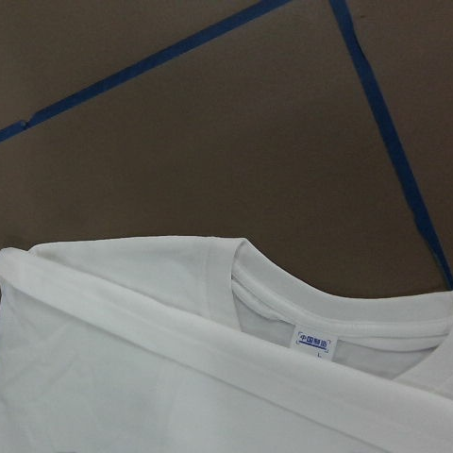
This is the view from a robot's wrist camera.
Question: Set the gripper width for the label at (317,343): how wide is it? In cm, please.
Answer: 2 centimeters

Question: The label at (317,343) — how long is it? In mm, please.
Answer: 30 millimeters

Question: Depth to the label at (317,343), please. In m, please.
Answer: 0.32 meters

